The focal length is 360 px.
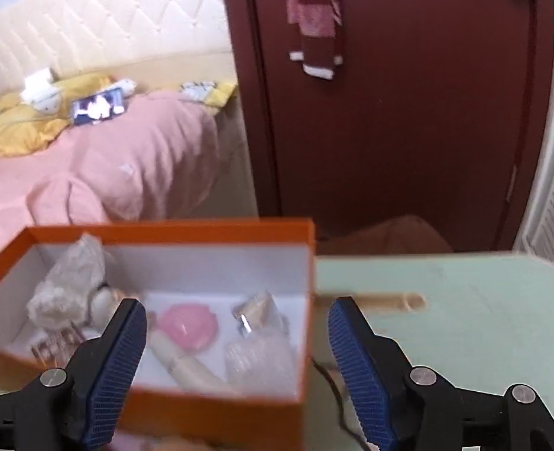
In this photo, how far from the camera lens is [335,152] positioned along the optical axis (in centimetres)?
93.2

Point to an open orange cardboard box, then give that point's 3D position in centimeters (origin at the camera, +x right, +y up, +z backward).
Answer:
[213, 417], at (-2.5, -8.2, -13.9)

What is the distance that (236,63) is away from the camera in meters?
0.840

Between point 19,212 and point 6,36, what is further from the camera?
point 6,36

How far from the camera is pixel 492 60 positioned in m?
0.668

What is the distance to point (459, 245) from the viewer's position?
3.214ft

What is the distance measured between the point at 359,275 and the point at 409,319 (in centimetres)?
5.8

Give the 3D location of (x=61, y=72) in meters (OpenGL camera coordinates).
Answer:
(-0.709, 0.510, -0.984)

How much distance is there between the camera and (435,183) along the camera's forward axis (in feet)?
2.942

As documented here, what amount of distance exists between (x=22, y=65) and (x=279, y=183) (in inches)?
40.94

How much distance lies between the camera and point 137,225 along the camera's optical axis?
0.801ft

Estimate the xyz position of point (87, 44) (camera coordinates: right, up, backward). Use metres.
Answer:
(-0.565, 0.553, -0.904)

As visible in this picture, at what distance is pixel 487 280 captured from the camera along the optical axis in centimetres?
25.5

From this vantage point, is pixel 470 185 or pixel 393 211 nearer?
pixel 470 185

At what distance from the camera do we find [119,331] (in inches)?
3.47

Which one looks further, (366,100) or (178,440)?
(366,100)

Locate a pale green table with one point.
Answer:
(498,340)

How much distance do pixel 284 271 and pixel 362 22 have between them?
697mm

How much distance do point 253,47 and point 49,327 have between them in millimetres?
777
